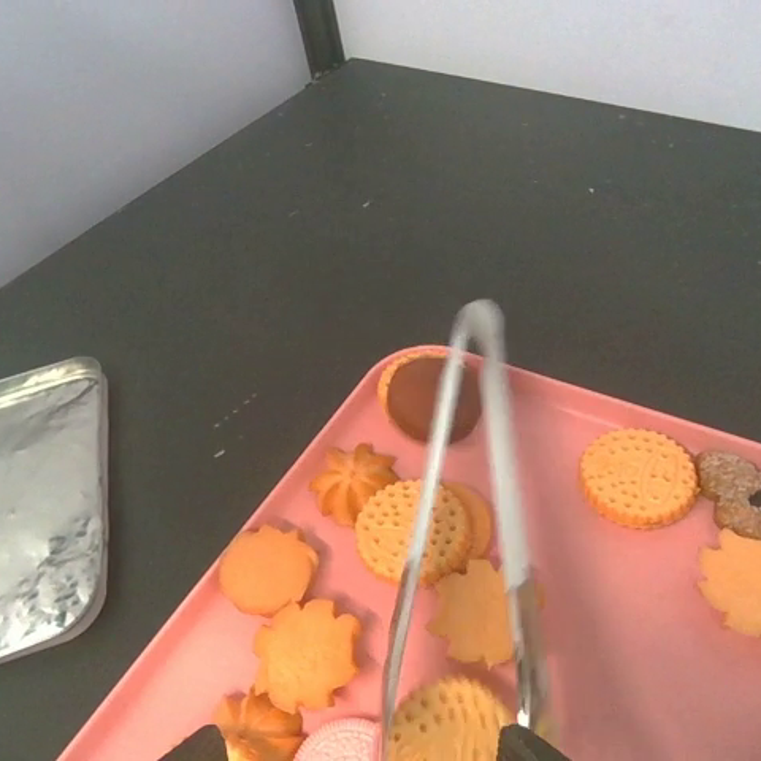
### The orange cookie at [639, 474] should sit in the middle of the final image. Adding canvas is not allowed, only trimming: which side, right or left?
left

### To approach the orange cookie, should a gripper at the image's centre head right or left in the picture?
right

